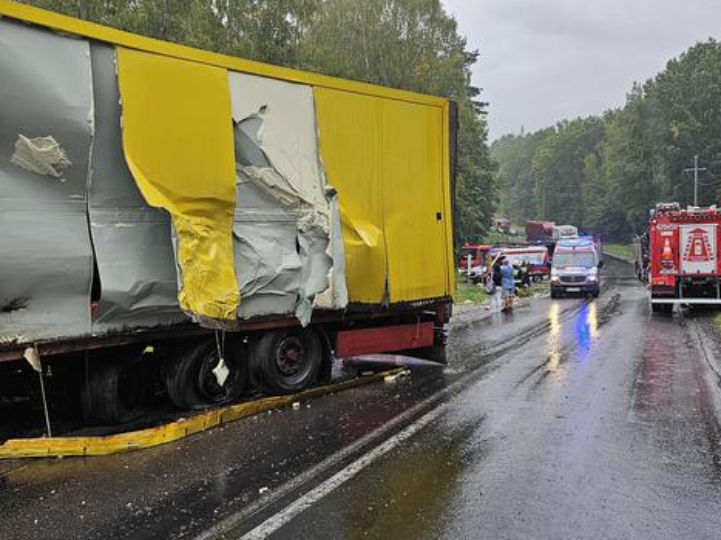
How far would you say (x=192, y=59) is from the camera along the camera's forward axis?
21.7 ft

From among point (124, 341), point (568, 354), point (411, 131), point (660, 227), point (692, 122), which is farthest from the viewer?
point (692, 122)

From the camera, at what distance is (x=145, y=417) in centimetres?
690

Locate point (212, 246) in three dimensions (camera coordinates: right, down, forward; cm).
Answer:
(-151, -24, 668)

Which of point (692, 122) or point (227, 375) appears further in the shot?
point (692, 122)

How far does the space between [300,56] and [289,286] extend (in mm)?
23816

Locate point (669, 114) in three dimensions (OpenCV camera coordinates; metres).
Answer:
(31.44, -15.82, 67.80)

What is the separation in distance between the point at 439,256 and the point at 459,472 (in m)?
4.74

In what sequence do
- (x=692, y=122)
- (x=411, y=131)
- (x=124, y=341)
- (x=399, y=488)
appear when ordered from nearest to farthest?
(x=399, y=488) < (x=124, y=341) < (x=411, y=131) < (x=692, y=122)

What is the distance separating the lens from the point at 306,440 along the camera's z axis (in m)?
6.12

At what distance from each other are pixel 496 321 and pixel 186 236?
38.7ft

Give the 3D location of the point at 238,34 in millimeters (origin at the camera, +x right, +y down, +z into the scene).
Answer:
(-5228, -10079, 27983)

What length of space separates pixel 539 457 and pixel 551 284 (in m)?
21.0

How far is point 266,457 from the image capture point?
562 centimetres

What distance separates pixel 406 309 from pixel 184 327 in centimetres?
346

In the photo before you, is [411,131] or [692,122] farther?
[692,122]

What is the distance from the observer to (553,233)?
65153 mm

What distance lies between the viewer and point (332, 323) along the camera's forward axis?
342 inches

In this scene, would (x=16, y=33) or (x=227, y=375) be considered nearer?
(x=16, y=33)

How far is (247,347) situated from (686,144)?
6830 centimetres

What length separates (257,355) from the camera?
25.0ft

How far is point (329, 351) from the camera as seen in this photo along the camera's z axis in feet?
28.4

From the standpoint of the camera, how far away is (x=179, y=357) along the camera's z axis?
7083 mm
